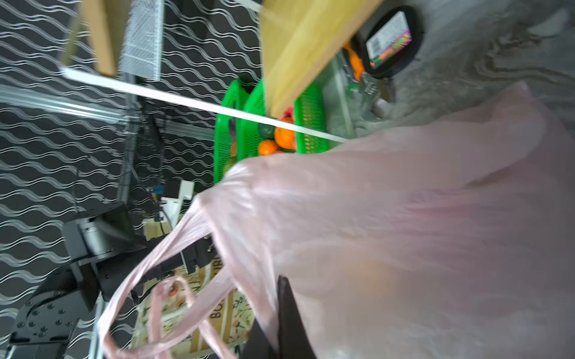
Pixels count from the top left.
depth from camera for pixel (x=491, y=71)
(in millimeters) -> 202 millimeters.
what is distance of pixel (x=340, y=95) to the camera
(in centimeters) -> 37.3 centimeters.
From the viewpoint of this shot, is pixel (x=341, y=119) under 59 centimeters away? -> Yes.
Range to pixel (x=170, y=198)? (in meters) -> 0.333 meters.
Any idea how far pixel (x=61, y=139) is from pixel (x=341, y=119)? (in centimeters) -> 87.7 centimeters.
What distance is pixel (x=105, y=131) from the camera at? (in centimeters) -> 73.1 centimeters.
